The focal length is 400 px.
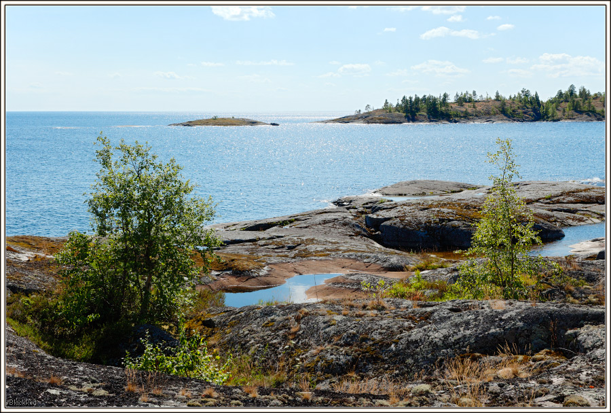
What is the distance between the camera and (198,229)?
54.7 ft

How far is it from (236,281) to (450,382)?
20.8 meters

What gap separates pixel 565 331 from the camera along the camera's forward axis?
11.0m

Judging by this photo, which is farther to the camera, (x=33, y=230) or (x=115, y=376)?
(x=33, y=230)

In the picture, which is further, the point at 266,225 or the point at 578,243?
the point at 266,225

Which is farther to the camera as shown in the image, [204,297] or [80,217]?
[80,217]

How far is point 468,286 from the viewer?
17891mm

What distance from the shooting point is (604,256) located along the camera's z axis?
1086 inches

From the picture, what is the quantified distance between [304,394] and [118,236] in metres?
10.9

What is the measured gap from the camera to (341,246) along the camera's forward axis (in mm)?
39750

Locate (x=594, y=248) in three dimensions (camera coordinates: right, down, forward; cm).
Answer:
(2595, 381, 3562)

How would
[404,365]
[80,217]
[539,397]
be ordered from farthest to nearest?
1. [80,217]
2. [404,365]
3. [539,397]

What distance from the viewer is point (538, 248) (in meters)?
39.3

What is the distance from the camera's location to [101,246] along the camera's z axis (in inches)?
633

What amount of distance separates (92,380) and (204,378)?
2960 mm

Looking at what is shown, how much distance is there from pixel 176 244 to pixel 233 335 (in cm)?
432

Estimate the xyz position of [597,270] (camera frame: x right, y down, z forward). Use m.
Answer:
(15.08, 3.31, 20.47)

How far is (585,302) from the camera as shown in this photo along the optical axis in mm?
16953

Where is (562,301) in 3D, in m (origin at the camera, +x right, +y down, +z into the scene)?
(11.07, 4.08, 17.09)

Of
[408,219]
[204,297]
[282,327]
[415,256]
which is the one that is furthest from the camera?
[408,219]

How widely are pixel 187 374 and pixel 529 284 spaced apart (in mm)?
15875

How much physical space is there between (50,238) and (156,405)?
1215 inches

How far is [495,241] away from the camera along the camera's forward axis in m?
17.2
